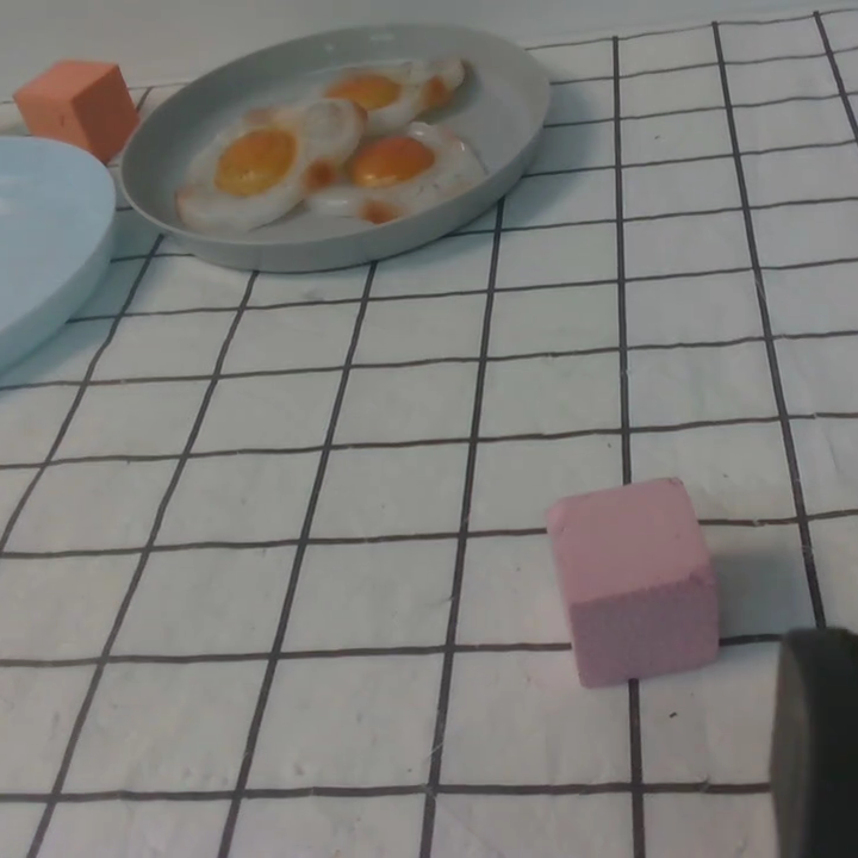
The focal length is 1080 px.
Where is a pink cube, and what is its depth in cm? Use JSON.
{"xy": [625, 534], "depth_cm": 25.7}
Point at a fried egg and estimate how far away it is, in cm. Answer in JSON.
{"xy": [271, 159], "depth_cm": 46.4}
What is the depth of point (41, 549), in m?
0.338
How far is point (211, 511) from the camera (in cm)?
33.8
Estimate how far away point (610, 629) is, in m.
0.253
